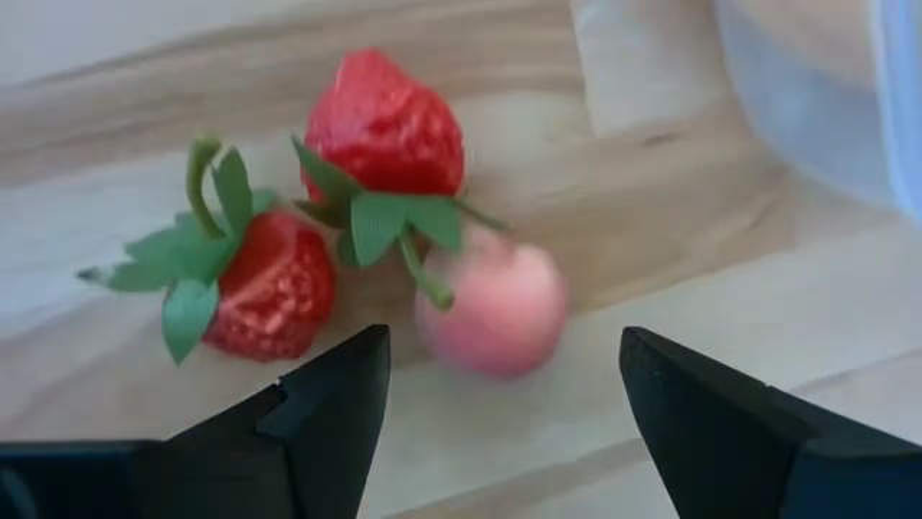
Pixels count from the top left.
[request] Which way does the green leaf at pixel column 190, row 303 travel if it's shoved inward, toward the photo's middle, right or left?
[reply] right
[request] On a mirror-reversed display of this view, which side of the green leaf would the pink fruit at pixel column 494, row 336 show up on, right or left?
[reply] left
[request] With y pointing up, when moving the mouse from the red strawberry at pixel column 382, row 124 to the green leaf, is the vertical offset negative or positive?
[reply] negative
